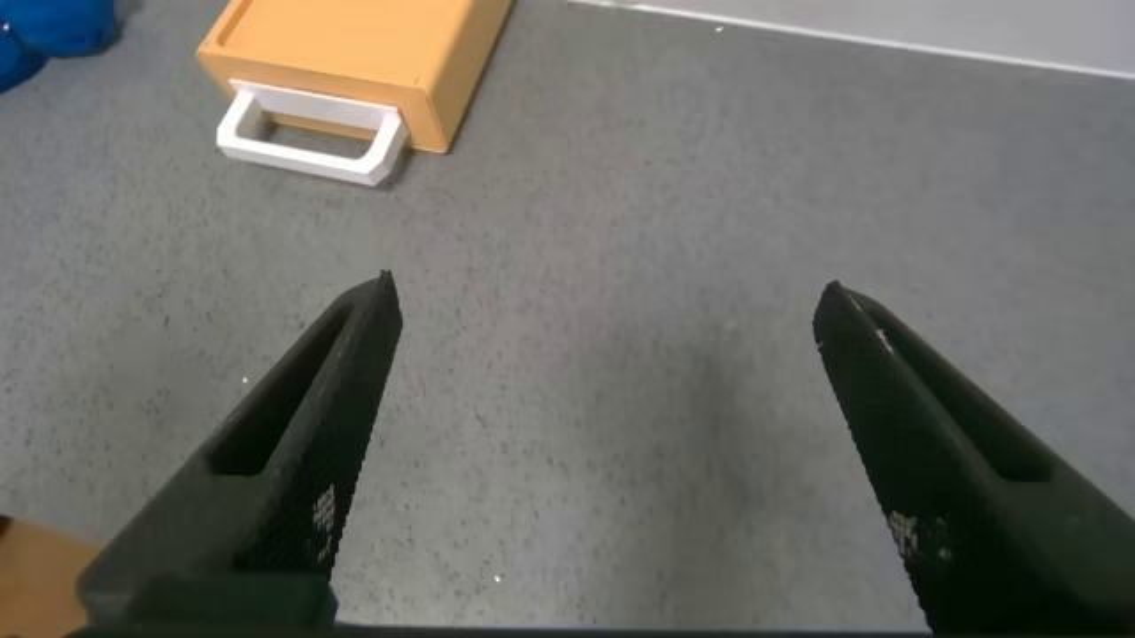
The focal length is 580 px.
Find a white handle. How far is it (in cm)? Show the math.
Position in the image: (258, 98)
Opposite edges: (304, 170), (319, 94)
Apparent size = √((319 − 304)² + (170 − 94)²) = 77 px
Real size ≈ 6.4 cm
Distance = focal length × real size ÷ apparent size = 580 × 6.4 ÷ 77 = 48.2 cm
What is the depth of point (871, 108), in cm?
48.0
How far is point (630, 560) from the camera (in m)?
0.351
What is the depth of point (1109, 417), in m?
0.367
